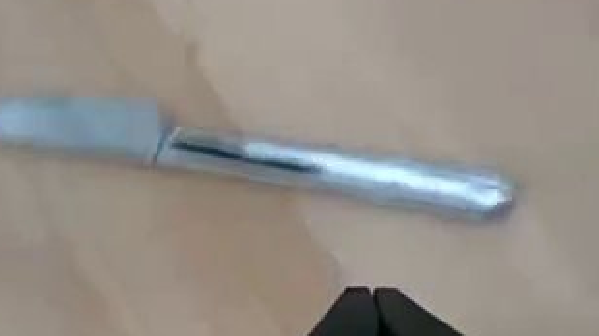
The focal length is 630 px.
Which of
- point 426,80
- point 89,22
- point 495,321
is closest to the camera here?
point 495,321

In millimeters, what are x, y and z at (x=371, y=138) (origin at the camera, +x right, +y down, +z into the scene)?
(22, -9, 188)

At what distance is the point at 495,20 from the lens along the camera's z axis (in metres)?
0.180

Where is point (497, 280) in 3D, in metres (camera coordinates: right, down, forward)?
(0.051, 0.029, 0.158)

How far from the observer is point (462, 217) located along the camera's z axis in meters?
0.167

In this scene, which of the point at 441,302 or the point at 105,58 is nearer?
the point at 441,302

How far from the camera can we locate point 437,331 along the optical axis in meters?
0.084

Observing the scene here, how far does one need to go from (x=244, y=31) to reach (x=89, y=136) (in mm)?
75

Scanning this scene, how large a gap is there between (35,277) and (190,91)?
0.310 feet

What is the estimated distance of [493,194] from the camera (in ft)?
0.536

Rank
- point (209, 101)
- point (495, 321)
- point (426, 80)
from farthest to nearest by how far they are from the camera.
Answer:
1. point (209, 101)
2. point (426, 80)
3. point (495, 321)

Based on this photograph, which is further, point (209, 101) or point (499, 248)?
point (209, 101)

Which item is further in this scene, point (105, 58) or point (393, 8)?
point (105, 58)

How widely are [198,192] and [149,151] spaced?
1.13 inches

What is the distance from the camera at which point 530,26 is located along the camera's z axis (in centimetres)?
17.4

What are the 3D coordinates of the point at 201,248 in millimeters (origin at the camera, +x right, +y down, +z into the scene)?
(-32, 27, 207)

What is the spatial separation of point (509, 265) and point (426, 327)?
81 millimetres

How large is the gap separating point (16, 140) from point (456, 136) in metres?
0.191

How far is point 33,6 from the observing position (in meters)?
0.294

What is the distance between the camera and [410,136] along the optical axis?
0.182m

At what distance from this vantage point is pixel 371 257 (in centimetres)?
17.6

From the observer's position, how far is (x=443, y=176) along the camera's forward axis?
0.172m

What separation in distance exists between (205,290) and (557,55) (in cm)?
12.6
